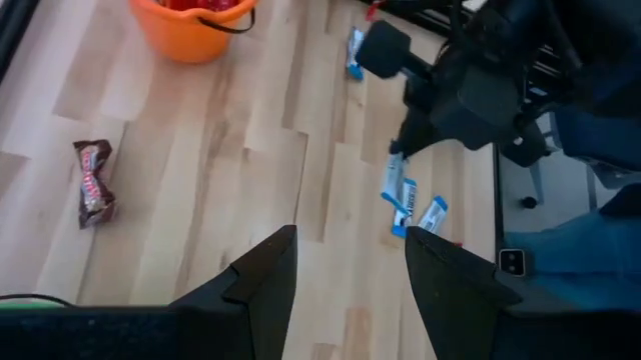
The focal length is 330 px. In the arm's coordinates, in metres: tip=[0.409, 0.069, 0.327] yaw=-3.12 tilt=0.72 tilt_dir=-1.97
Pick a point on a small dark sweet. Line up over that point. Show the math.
Small dark sweet: pixel (92, 150)
Going straight down, the gripper lands at: (244, 269)
Gap right in the image ≈ -0.177 m
Gap up in the image ≈ 0.123 m
Image right, in the arm's axes = (cos(yaw), sin(yaw)) = (cos(-3.12), sin(-3.12)) = (-1.000, -0.022)
Image up, in the arm's axes = (-sin(yaw), cos(yaw)) = (0.022, -1.000)
Move = gap right × image right + gap up × image up = -0.177 × (-1.000, -0.022) + 0.123 × (0.022, -1.000) = (0.180, -0.119) m
Target = tip + move = (0.409, 0.069) + (0.180, -0.119) = (0.589, -0.050) m
Distance to move = √(0.180² + (-0.119)²) = 0.216 m
Lined up before the move (within 0.02 m)? 0.216 ≥ 0.02, so no
